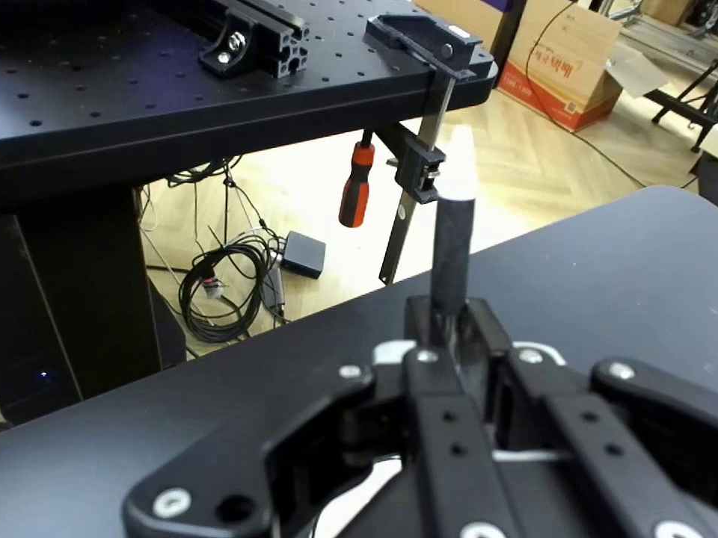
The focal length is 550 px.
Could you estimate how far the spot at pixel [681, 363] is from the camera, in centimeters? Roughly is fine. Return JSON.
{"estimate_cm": 47}
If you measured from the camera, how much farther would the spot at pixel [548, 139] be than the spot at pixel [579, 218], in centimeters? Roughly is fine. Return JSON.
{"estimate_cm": 171}
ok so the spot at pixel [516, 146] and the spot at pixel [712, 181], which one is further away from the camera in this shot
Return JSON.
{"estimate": "spot at pixel [516, 146]"}
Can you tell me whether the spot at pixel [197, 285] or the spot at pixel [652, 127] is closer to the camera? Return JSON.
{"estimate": "spot at pixel [197, 285]"}
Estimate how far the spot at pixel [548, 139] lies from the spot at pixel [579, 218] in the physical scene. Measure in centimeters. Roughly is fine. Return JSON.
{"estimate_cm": 186}
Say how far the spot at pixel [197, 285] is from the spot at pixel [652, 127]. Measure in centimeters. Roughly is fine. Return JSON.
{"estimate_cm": 225}
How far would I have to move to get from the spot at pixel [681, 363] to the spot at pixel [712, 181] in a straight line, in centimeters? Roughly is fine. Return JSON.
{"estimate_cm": 118}
